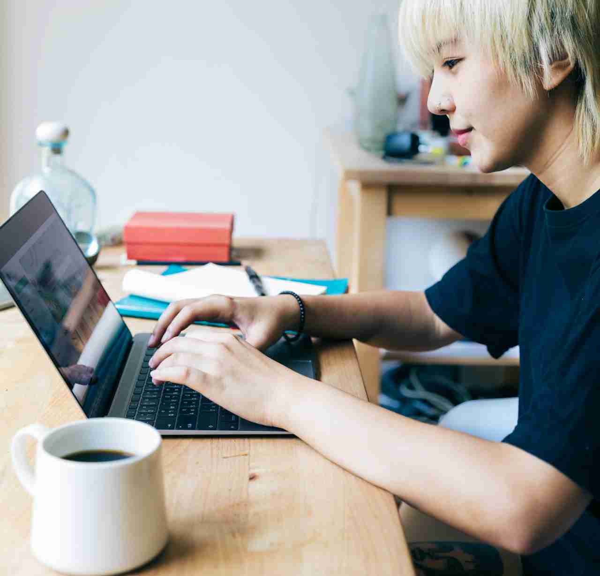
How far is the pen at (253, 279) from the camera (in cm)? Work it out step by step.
Opposite edges: (247, 265), (264, 296)
Real size across the view ≈ 5.4 cm
Size in pixels = √((264 - 247)² + (296 - 265)²) = 35 px
Focal length ≈ 750 px
Depth = focal length · real size / size in pixels = 750 · 5.4 / 35 = 115.7 cm
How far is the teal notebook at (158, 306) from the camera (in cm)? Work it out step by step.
Opposite edges: (118, 309), (346, 280)
Real size across the view ≈ 33.1 cm
Size in pixels = √((346 - 118)² + (309 - 280)²) = 230 px
Depth = focal length · real size / size in pixels = 750 · 33.1 / 230 = 107.9 cm
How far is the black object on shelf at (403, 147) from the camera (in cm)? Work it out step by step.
Opposite edges: (382, 145), (420, 145)
Real size across the view ≈ 8.7 cm
Size in pixels = 420 - 382 = 38 px
Depth = focal length · real size / size in pixels = 750 · 8.7 / 38 = 171.7 cm
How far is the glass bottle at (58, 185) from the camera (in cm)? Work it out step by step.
Opposite edges: (66, 126), (66, 225)
Real size across the view ≈ 17.7 cm
Size in pixels = 225 - 126 = 99 px
Depth = focal length · real size / size in pixels = 750 · 17.7 / 99 = 134.1 cm
